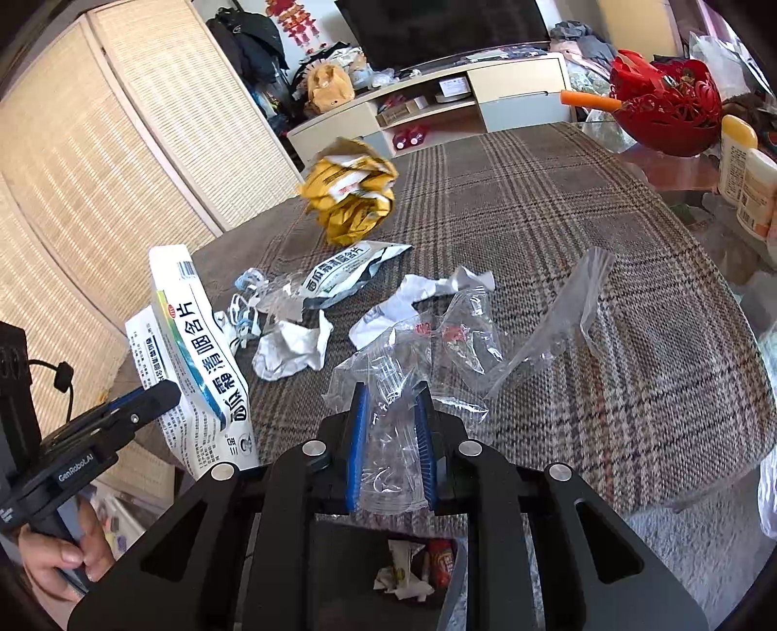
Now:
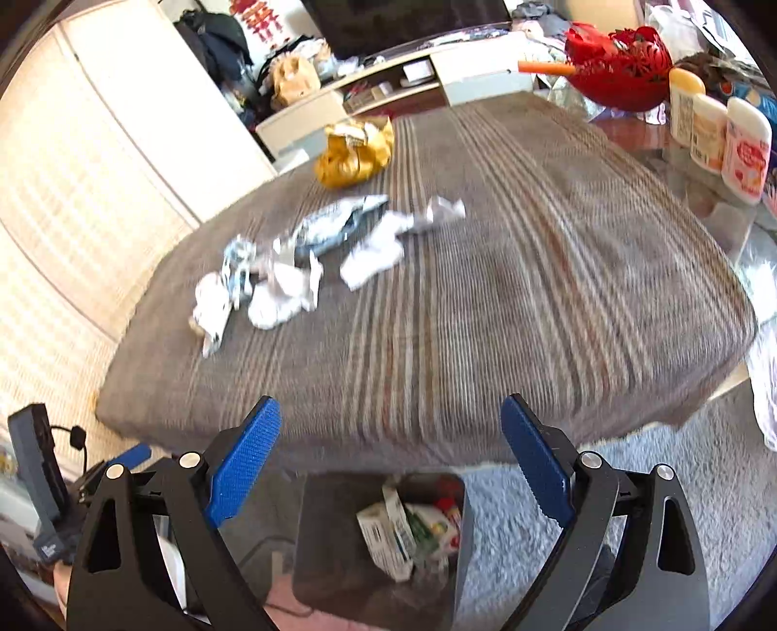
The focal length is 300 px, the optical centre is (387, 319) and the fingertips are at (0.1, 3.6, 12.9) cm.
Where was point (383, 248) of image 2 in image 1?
[399, 317]
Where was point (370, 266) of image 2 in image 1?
[382, 335]
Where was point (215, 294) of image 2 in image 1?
[221, 333]
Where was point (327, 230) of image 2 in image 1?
[340, 281]
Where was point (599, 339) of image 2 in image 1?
[614, 458]
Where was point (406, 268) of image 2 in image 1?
[420, 346]
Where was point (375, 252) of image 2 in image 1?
[389, 321]
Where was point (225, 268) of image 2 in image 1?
[234, 302]
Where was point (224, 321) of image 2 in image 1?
[230, 358]
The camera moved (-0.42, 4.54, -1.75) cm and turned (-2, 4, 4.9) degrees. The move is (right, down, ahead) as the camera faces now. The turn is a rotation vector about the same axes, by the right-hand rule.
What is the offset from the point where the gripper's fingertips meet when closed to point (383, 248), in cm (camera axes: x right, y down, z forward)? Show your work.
Same point in image 1: (399, 317)
Lens distortion: small
Corrected for the turn = (399, 317) rotated by (2, -4, -4.9) degrees = (377, 306)
Parallax in y = 306 - 248 = 58 px
Pixels from centre = 306 - 319 = -13 px
Depth = (focal length * move down - pixels from centre * move ahead) / parallax = (300 * 4.54 - (-13) * (-1.75)) / 58 = (1362 - 22.75) / 58 = 1339.25 / 58 = 23.1 cm
Right of the camera = (x - centre x) * depth / focal length = (383 - 387) * 23.1 / 300 = -0.3 cm
Down from the camera = (y - centre y) * depth / focal length = (248 - 319) * 23.1 / 300 = -5.5 cm
Offset = (right, down, depth) - fingertips = (-0.3, -5.5, 23.1) - (0.1, 3.6, 12.9) = (-0.4, -9.1, 10.2) cm
Between the fingers? no
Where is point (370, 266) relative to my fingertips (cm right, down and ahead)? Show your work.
Same point in image 1: (382, 335)
Lens distortion: small
Corrected for the turn = (382, 335) rotated by (2, -4, -4.9) degrees = (362, 326)
Parallax in y = 326 - 266 = 60 px
Pixels from centre = 326 - 319 = 7 px
Depth = (focal length * move down - pixels from centre * move ahead) / parallax = (300 * 4.54 - 7 * (-1.75)) / 60 = (1362 - (-12.25)) / 60 = 1374.25 / 60 = 22.9 cm
Right of the camera = (x - centre x) * depth / focal length = (370 - 387) * 22.9 / 300 = -1.3 cm
Down from the camera = (y - centre y) * depth / focal length = (266 - 319) * 22.9 / 300 = -4.0 cm
Offset = (right, down, depth) - fingertips = (-1.3, -4.0, 22.9) - (0.1, 3.6, 12.9) = (-1.4, -7.6, 10.0) cm
Between the fingers? no
